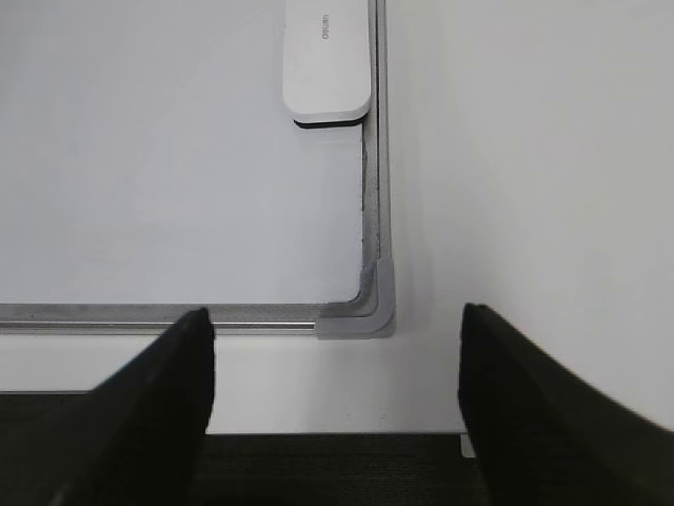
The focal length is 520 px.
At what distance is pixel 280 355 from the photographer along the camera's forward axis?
0.31 metres

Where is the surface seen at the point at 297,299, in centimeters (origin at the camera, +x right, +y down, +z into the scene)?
(-2.6, 4.1, 31.6)

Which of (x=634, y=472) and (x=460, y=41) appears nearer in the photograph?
(x=634, y=472)

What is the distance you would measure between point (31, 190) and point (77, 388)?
15.0 cm

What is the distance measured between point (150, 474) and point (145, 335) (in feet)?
0.83

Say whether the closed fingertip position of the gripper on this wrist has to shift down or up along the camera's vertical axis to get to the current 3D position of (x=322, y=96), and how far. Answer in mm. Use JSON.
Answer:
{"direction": "up", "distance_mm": 120}

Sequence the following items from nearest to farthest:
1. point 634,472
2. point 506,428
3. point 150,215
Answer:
point 634,472 → point 506,428 → point 150,215

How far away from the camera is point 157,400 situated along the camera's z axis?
8.6 cm

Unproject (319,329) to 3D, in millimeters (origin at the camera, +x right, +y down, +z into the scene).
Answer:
(-11, 55, 299)

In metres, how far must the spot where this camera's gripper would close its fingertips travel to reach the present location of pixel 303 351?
0.19

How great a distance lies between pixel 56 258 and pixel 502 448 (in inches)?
12.98

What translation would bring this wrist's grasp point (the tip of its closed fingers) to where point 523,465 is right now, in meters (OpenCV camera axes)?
(0.032, 0.013, -0.035)

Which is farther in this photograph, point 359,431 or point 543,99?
point 543,99

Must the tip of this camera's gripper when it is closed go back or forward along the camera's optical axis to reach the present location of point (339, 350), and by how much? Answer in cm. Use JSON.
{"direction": "forward", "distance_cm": 18.7}

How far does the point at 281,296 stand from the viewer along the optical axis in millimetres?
318

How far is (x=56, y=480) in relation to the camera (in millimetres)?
61

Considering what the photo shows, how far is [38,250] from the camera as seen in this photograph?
347mm

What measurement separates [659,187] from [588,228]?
0.188 feet

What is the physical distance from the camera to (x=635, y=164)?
13.63 inches

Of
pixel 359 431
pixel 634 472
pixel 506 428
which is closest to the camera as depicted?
pixel 634 472

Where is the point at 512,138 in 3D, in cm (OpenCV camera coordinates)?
(12.1, -6.6, 36.3)

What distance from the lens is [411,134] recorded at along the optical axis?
37.1cm

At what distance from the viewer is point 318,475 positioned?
0.29 meters

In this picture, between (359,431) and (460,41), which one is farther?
(460,41)

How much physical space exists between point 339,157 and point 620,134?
0.635 ft

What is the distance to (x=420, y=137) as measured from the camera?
0.37 m

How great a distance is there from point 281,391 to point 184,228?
0.416ft
